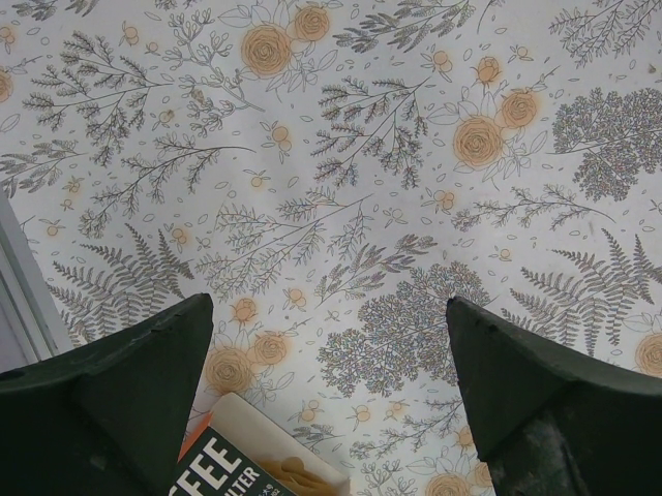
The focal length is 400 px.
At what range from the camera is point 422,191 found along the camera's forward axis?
0.325 meters

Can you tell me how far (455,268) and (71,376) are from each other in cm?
29.9

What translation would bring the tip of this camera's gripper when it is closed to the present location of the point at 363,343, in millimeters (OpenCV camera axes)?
(28, 58, 190)

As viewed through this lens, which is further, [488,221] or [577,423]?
[488,221]

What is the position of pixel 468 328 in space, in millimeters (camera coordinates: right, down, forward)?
(42, 24, 125)

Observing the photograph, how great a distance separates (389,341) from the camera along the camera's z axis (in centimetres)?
33.9

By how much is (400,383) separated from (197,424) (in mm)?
181

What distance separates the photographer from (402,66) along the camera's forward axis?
0.315 metres

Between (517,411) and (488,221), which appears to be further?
(488,221)

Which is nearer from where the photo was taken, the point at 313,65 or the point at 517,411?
the point at 517,411

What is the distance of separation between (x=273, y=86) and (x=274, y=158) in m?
0.057

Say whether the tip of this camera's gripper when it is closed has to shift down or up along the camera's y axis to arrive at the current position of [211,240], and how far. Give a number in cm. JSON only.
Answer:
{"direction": "up", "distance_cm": 2.9}

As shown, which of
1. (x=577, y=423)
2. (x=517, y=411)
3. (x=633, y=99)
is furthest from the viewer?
(x=633, y=99)

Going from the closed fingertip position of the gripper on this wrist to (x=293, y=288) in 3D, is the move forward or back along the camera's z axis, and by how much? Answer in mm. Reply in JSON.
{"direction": "forward", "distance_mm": 186}

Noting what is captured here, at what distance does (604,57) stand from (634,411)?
0.353 metres

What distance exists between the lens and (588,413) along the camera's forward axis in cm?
6.7

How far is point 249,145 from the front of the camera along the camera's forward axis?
32.3 centimetres

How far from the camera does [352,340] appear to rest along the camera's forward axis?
0.339 m

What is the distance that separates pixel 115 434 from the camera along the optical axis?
3.28 inches

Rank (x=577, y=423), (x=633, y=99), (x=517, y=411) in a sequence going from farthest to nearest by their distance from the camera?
(x=633, y=99) > (x=517, y=411) > (x=577, y=423)

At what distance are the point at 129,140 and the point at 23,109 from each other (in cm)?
9.0

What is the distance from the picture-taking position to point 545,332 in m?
0.336

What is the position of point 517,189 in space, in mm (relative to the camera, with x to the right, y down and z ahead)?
(149, -50, 324)

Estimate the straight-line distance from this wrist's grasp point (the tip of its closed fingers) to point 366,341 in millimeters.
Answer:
200

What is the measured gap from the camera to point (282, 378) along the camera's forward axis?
0.344 m

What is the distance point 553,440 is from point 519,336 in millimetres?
29

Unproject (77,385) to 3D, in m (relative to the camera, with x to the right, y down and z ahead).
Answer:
(-0.045, 0.024, 0.071)
